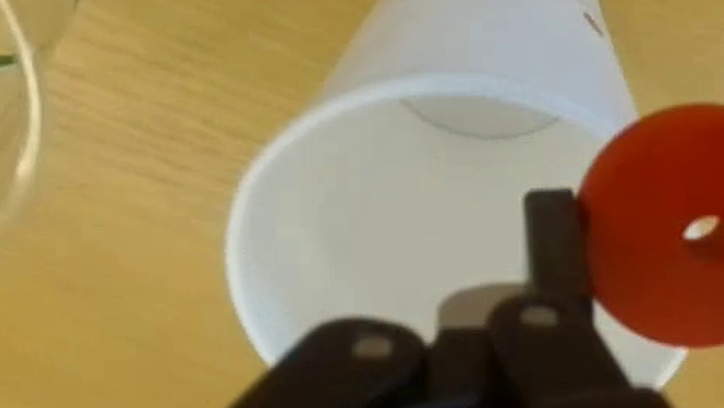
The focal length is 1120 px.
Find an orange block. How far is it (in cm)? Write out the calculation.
Position in the image: (700, 171)
Edge pixels: (688, 104), (722, 345)
Size in the image = sqrt((722 - 688)^2 + (345 - 104)^2) = 243 px
True size ≈ 3.6 cm
Distance = focal length * true size / size in the image = 1120 * 3.6 / 243 = 16.6 cm
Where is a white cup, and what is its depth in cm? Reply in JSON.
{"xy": [487, 29], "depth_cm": 20.9}
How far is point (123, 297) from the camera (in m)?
0.359
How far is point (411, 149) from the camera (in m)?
0.306
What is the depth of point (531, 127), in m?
0.312
